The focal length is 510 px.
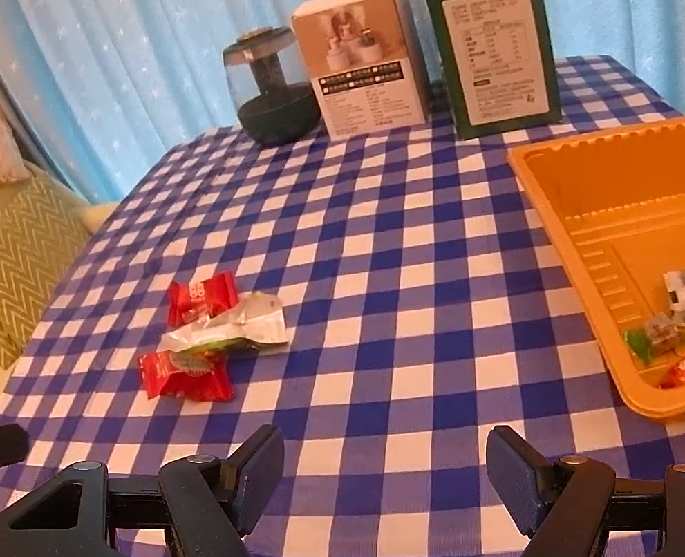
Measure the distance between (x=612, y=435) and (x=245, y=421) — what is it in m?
0.240

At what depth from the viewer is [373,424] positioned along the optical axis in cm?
31.4

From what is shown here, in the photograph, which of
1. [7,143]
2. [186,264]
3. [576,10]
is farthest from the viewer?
[7,143]

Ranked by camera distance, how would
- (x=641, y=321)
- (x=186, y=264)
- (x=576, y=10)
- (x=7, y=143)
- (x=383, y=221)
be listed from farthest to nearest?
(x=7, y=143) > (x=576, y=10) > (x=186, y=264) > (x=383, y=221) > (x=641, y=321)

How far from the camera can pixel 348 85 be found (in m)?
0.628

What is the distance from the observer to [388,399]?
0.326m

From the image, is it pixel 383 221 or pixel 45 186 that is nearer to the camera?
pixel 383 221

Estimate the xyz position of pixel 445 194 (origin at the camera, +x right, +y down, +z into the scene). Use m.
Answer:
(0.097, -0.081, 0.486)

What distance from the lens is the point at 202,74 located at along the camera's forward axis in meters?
1.061

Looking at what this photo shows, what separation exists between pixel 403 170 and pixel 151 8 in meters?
0.810

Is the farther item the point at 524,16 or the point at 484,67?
the point at 484,67

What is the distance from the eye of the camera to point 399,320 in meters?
0.379

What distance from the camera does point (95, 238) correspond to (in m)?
0.689

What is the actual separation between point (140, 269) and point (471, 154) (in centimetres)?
38.9

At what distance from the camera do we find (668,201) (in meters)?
0.381

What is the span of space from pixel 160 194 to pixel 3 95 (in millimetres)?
1029

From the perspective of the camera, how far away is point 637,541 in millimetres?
190

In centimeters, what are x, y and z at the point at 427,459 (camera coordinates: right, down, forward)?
(4.8, 10.4, 28.2)

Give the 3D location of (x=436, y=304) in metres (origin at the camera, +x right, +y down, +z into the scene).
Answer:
(0.069, 0.019, 0.379)

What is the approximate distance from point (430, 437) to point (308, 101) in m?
0.548

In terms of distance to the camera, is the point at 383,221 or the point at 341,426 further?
the point at 383,221

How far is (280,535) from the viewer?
27.1 centimetres

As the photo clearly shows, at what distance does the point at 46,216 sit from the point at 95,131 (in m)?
0.273
